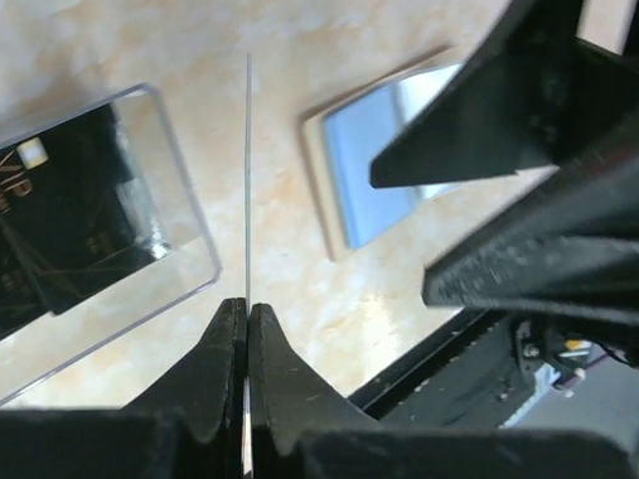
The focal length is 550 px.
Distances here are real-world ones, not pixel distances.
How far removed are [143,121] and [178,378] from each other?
217mm

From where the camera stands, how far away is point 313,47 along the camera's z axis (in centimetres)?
33.9

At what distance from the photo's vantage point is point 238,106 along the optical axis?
0.312 meters

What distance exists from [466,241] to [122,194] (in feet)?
0.599

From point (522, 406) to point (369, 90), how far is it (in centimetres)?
39.3

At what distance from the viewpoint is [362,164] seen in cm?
36.8

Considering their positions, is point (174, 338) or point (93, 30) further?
point (174, 338)

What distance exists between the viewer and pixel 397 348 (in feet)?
1.473

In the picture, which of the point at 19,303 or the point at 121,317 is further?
the point at 121,317

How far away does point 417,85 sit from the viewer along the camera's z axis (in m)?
0.392

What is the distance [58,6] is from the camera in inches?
9.41

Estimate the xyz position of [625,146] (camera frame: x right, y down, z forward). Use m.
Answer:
(0.075, -0.023, 0.145)

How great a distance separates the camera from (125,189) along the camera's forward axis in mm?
273

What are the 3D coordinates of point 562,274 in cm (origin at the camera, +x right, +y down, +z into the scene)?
(6.9, 1.0, 16.6)

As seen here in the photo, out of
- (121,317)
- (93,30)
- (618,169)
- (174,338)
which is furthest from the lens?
(174,338)

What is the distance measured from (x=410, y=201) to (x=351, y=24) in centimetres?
13.0

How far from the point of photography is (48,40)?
23.9 centimetres

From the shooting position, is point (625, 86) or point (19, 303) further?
point (19, 303)

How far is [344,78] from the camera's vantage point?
36.1 centimetres

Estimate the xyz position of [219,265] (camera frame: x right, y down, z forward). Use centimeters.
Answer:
(-6.1, 1.6, 32.4)

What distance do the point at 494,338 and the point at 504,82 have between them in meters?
0.366

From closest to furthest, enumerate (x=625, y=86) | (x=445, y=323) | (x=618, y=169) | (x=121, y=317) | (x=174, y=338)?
(x=618, y=169) → (x=625, y=86) → (x=121, y=317) → (x=174, y=338) → (x=445, y=323)

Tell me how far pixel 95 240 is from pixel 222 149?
0.091 m
